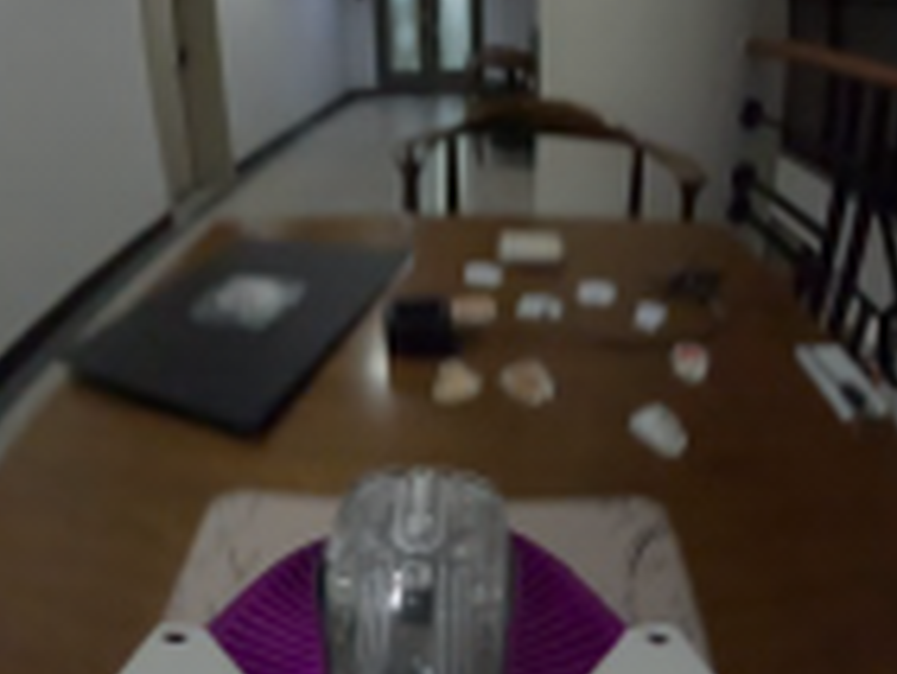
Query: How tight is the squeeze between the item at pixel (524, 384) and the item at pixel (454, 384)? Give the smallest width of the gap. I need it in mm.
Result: 19
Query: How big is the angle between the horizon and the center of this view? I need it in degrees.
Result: 32
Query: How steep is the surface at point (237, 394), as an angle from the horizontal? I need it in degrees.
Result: 1
